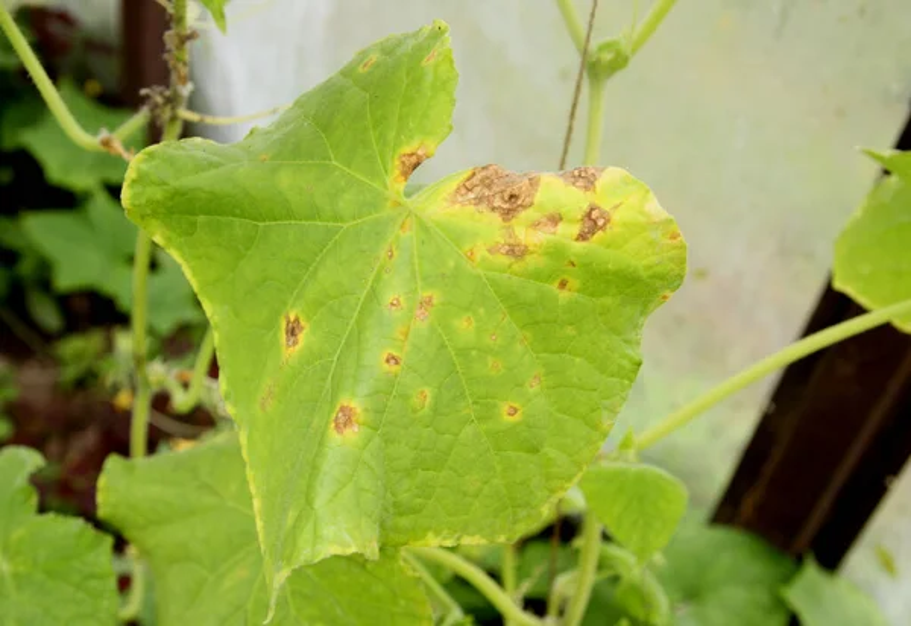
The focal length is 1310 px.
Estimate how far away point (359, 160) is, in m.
0.354
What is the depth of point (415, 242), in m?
0.349
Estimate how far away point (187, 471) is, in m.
0.467
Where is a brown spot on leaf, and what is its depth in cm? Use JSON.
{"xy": [497, 190], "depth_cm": 34.4}
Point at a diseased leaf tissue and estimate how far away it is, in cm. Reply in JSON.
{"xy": [406, 310], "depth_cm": 34.5}
